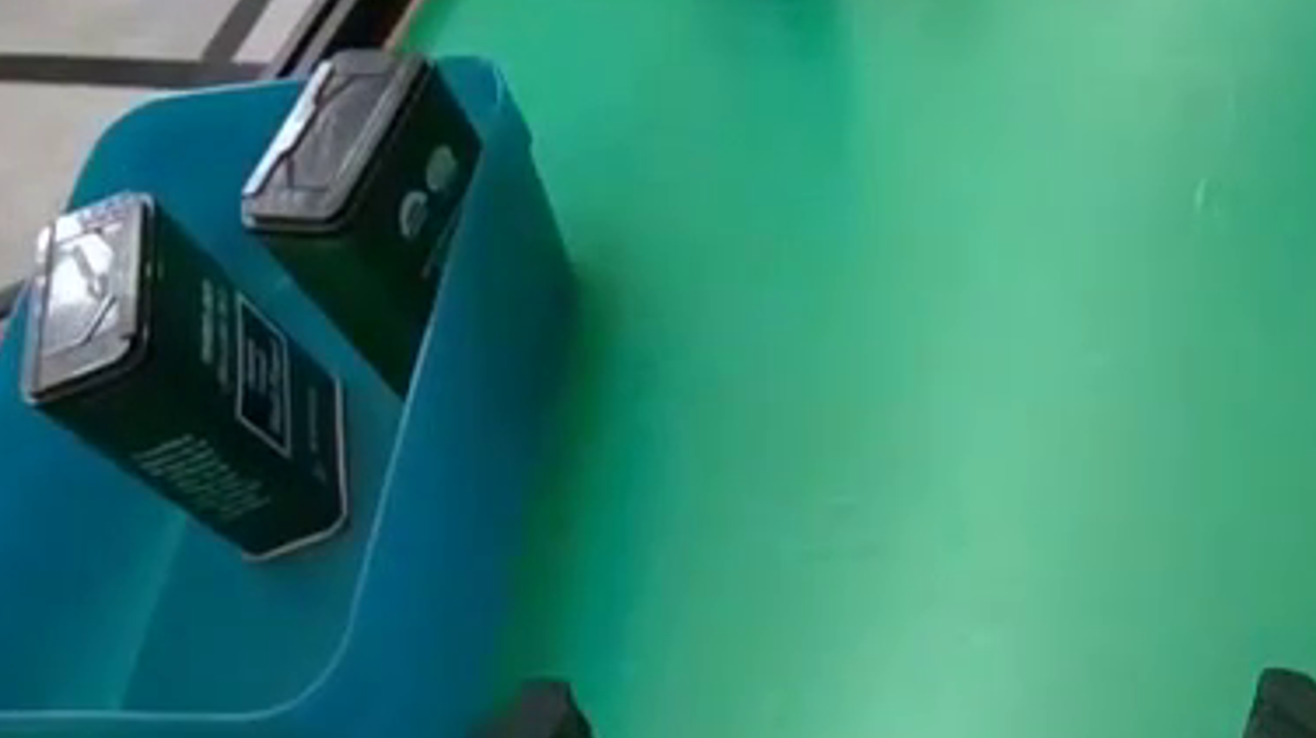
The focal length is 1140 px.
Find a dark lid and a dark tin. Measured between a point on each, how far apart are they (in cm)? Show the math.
Dark lid: at (306, 176), depth ≈ 26.6 cm
Dark tin: at (166, 372), depth ≈ 26.0 cm
Offset in the image plane ≈ 5.6 cm
Depth offset = 26.6 - 26.0 = 0.6 cm
Distance = sqrt(offset in the image plane^2 + depth offset^2) = sqrt(5.6^2 + 0.6^2) = 5.6 cm
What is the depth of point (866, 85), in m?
0.362
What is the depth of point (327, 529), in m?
0.320
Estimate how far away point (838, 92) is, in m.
0.364
